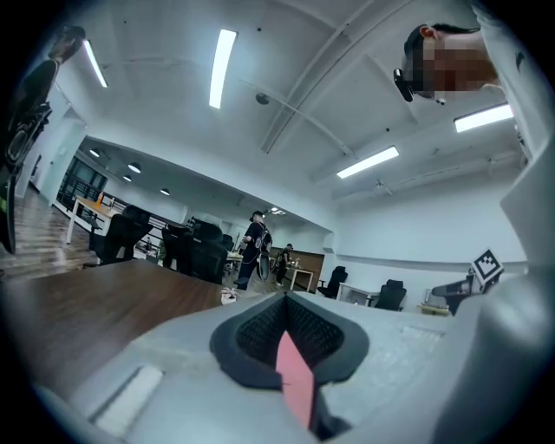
Guess how far the spot at (302, 120) is from the lens. (in meters) Number only.
2.03
between the spot at (322, 115) and the spot at (266, 135) which is further from camera
spot at (266, 135)
What depth does the camera see the spot at (296, 176) at, in meters? Number only.
3.32
Is the spot at (163, 186) or is the spot at (350, 146) the farther one from the camera?
spot at (163, 186)
is the spot at (210, 131) closer than 2 m to the camera
(Y/N)
N
Estimate the real-world distance between the spot at (322, 115) and the spot at (296, 176). (in meters) Number only.
1.64
